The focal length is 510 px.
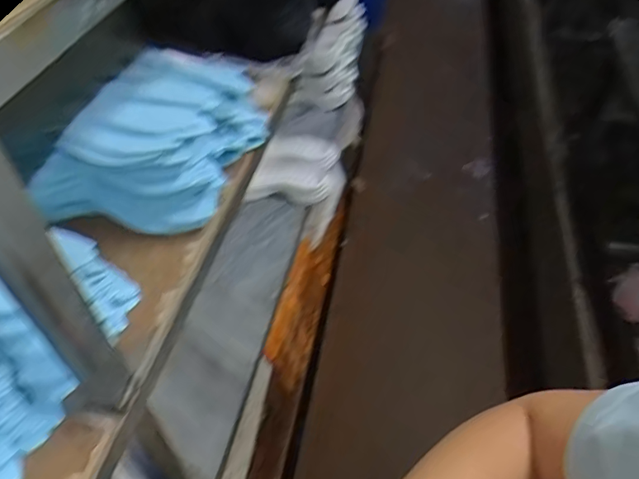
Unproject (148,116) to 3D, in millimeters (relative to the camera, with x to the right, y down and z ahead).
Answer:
(-174, -125, 515)

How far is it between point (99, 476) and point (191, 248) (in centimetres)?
24.9

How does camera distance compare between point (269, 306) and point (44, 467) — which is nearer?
point (44, 467)

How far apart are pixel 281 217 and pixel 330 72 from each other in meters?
0.543

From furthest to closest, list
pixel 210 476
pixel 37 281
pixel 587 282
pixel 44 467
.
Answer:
pixel 587 282 > pixel 210 476 > pixel 44 467 > pixel 37 281

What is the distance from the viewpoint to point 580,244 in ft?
2.914

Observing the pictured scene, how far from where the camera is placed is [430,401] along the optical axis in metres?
1.552

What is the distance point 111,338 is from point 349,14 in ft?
5.917

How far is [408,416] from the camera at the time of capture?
1.576 metres

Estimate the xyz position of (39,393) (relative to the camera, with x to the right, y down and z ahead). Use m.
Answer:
(-0.232, 0.128, 0.420)

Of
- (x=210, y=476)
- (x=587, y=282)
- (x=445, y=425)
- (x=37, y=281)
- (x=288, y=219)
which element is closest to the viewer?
(x=37, y=281)

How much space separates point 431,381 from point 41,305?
53.87 inches

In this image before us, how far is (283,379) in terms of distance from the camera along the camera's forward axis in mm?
1545

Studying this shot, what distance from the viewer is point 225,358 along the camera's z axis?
3.058 feet

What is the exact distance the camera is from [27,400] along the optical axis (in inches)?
16.06

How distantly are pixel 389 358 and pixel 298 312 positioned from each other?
12.86 inches

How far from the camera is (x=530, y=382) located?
4.769 feet

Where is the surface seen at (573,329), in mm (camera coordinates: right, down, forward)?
(682, 241, 1361)

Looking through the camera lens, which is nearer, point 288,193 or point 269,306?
point 269,306

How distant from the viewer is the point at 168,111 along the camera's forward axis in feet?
1.715

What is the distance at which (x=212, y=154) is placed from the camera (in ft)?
1.834

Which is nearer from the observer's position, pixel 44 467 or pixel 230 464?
pixel 44 467

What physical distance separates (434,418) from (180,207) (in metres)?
1.267
